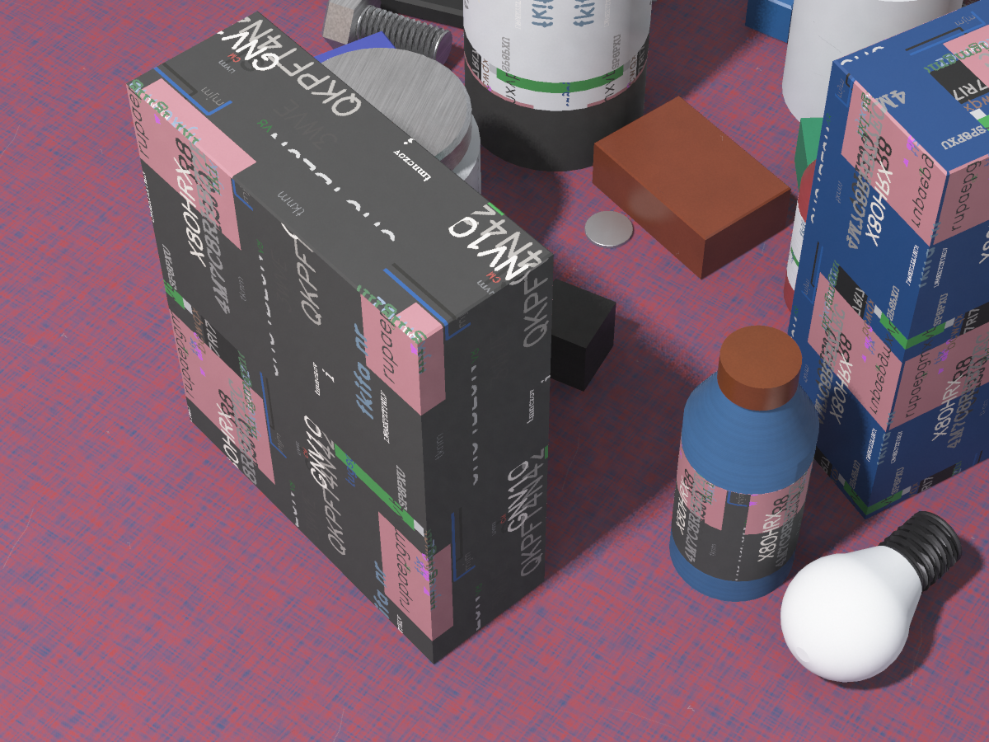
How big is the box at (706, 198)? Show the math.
Actual span ≈ 8.4 cm
Edges: (624, 126), (757, 244)
Apparent span = sqrt((757 - 624)^2 + (244 - 126)^2) = 178 px
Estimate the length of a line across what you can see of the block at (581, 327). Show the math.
Actual span ≈ 4.3 cm
Edges: (578, 389), (584, 290)
Apparent span = sqrt((584 - 578)^2 + (389 - 290)^2) = 99 px
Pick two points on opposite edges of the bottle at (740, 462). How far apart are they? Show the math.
Actual span ≈ 5.0 cm
Edges: (679, 455), (810, 471)
Apparent span = sqrt((810 - 679)^2 + (471 - 455)^2) = 132 px
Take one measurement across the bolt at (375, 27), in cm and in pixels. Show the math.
Actual span ≈ 6.5 cm
Edges: (324, 20), (452, 38)
Apparent span = sqrt((452 - 324)^2 + (38 - 20)^2) = 129 px
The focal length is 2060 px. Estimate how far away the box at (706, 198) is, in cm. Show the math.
Depth = focal length * actual span / apparent span = 2060 * 8.4 / 178 = 97.2 cm
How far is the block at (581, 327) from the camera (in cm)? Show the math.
Depth = focal length * actual span / apparent span = 2060 * 4.3 / 99 = 89.5 cm
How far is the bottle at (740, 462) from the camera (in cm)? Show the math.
Depth = focal length * actual span / apparent span = 2060 * 5.0 / 132 = 78.0 cm
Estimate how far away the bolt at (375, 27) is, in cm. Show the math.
Depth = focal length * actual span / apparent span = 2060 * 6.5 / 129 = 103.8 cm
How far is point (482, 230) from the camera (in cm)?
69.2
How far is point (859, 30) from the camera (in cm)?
94.3
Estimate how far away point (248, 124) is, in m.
0.724
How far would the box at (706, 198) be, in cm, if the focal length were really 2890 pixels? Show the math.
Depth = focal length * actual span / apparent span = 2890 * 8.4 / 178 = 136.4 cm
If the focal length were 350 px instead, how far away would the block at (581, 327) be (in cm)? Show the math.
Depth = focal length * actual span / apparent span = 350 * 4.3 / 99 = 15.2 cm
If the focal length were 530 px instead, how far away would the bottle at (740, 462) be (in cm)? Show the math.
Depth = focal length * actual span / apparent span = 530 * 5.0 / 132 = 20.1 cm
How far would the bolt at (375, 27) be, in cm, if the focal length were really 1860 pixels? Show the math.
Depth = focal length * actual span / apparent span = 1860 * 6.5 / 129 = 93.7 cm
